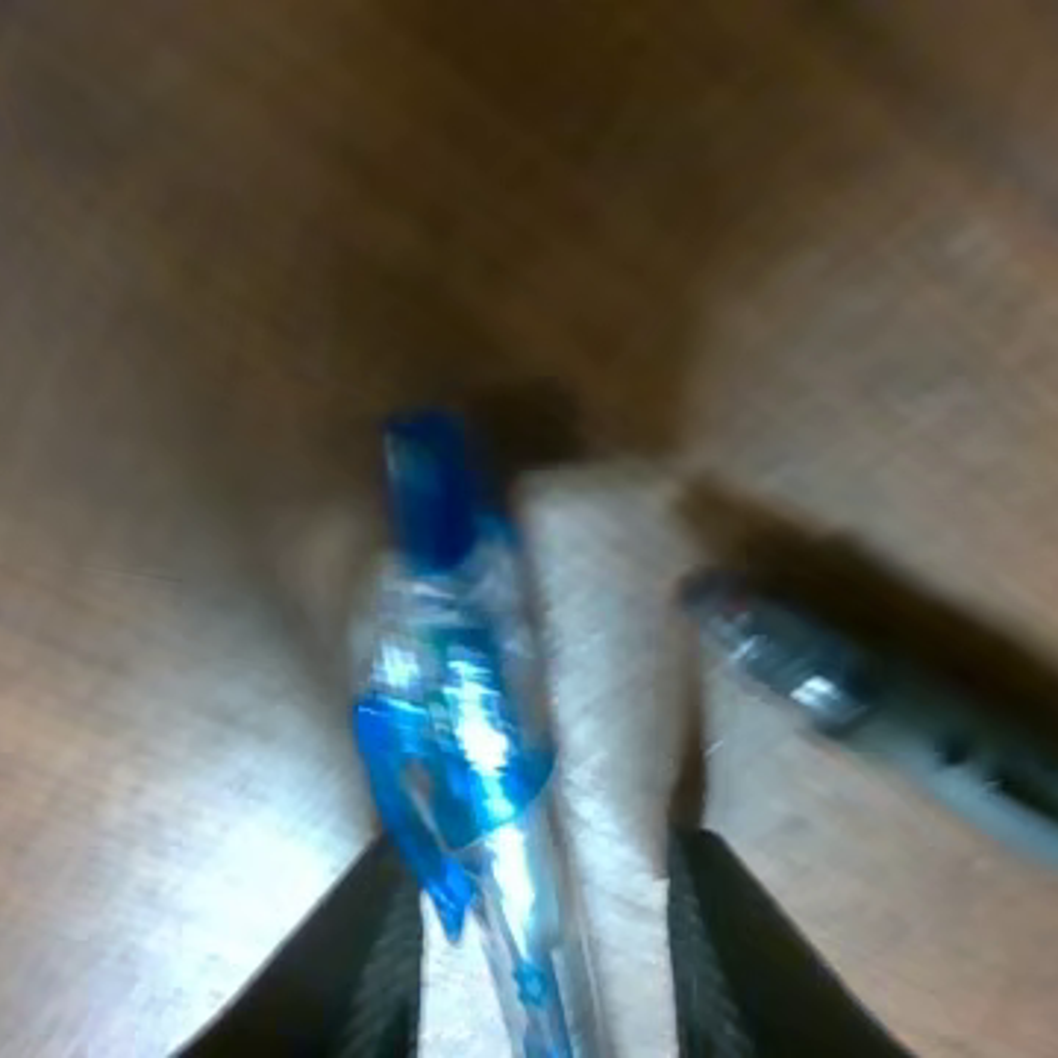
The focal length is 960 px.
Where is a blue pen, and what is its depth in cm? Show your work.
Location: (451, 703)
Endpoints: (362, 757), (544, 728)
Span in pixels = sqrt((544 - 362)^2 + (757 - 728)^2) = 184 px
True span ≈ 1.7 cm
Depth = focal length * true span / span in pixels = 960 * 1.7 / 184 = 8.9 cm
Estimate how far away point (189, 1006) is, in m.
0.11
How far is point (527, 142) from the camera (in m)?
0.06
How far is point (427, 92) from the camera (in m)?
0.06
